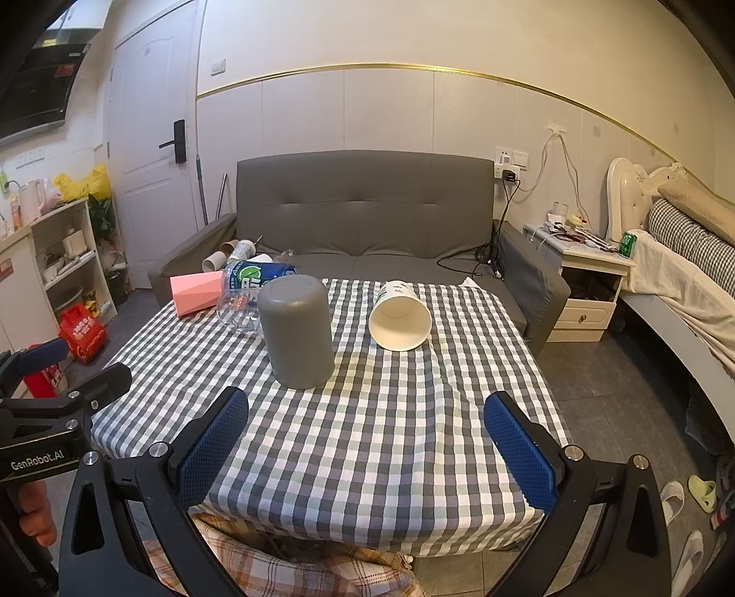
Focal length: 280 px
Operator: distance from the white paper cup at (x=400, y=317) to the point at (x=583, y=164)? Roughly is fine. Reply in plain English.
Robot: Somewhere around 1.42 meters.
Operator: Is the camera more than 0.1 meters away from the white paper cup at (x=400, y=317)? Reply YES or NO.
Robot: YES.
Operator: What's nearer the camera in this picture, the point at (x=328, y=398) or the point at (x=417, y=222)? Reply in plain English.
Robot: The point at (x=328, y=398) is closest.
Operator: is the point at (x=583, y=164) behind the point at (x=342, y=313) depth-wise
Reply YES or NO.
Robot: YES.
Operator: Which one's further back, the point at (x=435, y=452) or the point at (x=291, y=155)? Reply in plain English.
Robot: The point at (x=291, y=155) is further away.
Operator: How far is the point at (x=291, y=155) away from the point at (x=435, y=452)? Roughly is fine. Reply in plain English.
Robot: About 1.22 meters apart.
